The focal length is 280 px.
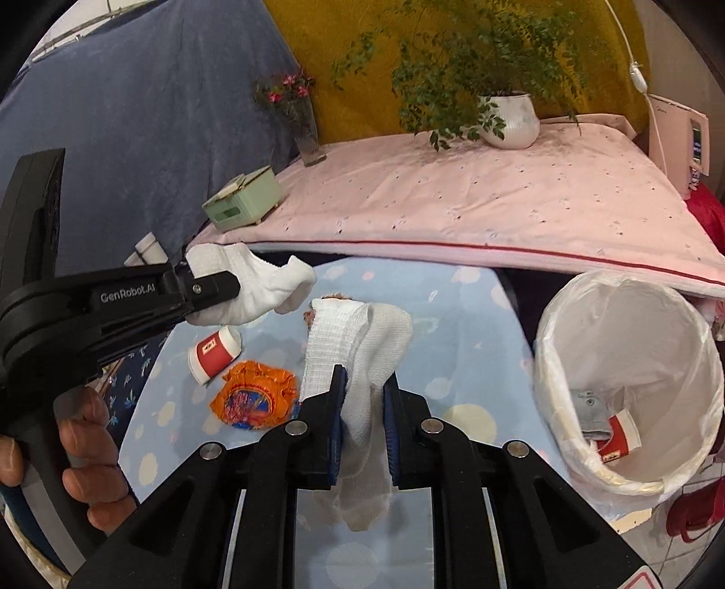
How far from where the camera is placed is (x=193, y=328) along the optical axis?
525 mm

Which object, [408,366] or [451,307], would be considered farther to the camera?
[451,307]

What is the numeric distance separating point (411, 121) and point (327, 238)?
0.402 m

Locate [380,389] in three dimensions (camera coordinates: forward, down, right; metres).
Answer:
(0.108, 0.033, 0.006)

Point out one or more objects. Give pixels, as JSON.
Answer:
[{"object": "lined bin", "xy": [625, 371]}]

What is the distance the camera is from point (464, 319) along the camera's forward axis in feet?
0.979

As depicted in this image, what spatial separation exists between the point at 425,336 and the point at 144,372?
2.133ft

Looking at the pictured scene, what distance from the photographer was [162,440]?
320 mm

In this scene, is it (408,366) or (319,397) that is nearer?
(319,397)

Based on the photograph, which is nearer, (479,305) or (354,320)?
(354,320)

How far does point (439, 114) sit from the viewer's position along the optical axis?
1.573 ft

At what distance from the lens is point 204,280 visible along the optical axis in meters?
0.139

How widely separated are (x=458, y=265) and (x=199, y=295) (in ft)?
1.061

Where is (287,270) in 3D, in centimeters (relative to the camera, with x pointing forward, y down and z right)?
(17.8, -2.2, -5.0)

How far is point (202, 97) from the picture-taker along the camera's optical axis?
0.708 meters

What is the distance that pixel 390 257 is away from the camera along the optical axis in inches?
16.62

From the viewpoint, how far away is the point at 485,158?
524mm

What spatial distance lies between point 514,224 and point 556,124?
643mm
